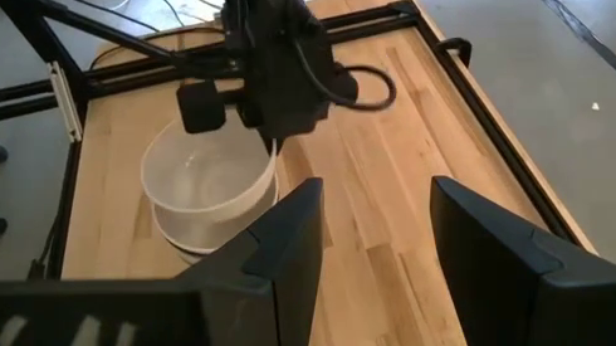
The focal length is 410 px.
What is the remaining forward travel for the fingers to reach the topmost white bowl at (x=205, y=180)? 35.8 cm
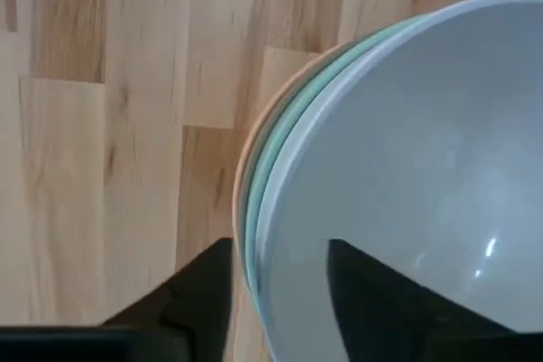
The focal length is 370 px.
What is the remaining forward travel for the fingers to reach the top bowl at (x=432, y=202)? 6.1 cm
